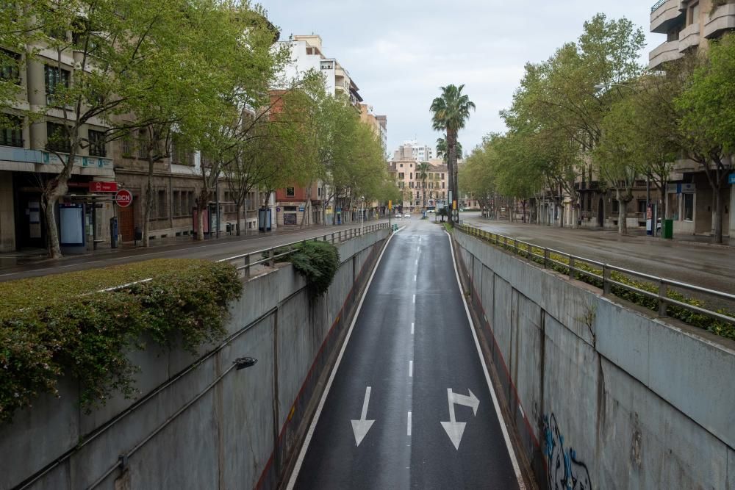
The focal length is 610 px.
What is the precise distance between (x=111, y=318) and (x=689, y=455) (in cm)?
699

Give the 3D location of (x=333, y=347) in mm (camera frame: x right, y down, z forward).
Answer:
(-1548, 4627, 27844)

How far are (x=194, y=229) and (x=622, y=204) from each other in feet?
117

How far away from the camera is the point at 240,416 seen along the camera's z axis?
1277 cm

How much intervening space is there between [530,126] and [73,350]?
189ft

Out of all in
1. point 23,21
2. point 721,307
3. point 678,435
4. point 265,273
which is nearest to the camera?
point 678,435

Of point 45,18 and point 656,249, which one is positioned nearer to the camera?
point 45,18

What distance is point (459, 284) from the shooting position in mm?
42406

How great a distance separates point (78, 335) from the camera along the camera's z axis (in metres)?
6.46

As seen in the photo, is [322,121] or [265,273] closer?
[265,273]

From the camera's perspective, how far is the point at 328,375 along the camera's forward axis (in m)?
25.2

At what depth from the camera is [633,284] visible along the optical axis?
38.0ft

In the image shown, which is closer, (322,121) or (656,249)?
(656,249)

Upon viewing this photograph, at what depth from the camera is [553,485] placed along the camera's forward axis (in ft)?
45.0

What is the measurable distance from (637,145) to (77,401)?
3672cm

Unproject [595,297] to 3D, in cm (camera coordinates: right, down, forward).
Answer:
(413, 96, 1112)

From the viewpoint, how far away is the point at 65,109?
26609 millimetres

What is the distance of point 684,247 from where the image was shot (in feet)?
106

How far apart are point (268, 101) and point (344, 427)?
27487 mm

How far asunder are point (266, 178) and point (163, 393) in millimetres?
45795

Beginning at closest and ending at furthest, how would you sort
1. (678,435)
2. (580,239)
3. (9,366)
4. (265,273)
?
1. (9,366)
2. (678,435)
3. (265,273)
4. (580,239)

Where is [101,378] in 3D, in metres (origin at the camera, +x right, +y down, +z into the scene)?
(-3.03, 1.52, 7.01)

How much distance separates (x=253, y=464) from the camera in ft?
44.2
